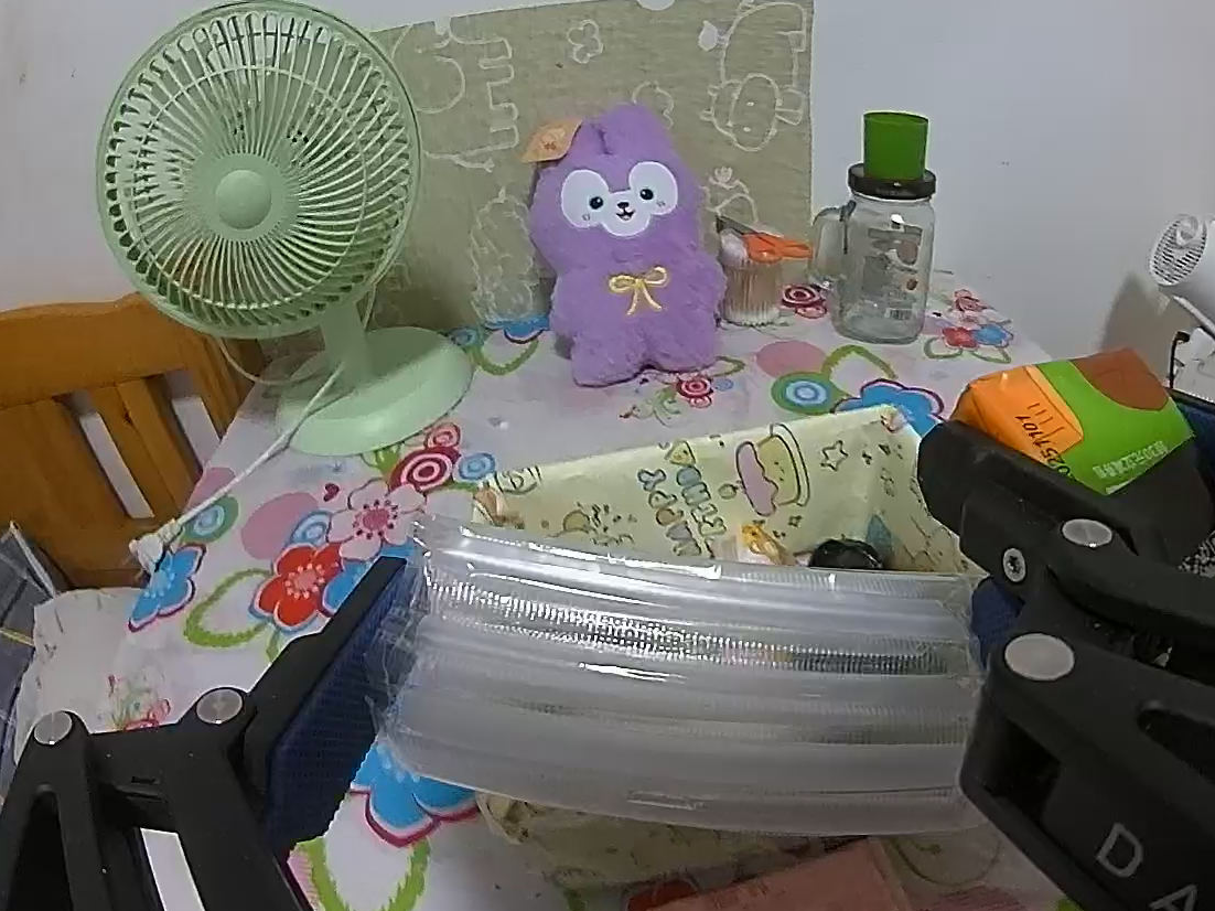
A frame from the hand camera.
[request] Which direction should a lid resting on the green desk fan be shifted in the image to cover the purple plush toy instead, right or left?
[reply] Right
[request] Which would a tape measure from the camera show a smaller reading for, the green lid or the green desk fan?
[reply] The green desk fan
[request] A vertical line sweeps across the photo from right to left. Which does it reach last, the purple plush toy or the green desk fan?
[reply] The green desk fan
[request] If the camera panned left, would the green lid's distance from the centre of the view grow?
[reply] Yes
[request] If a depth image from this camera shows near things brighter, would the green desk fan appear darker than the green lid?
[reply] No
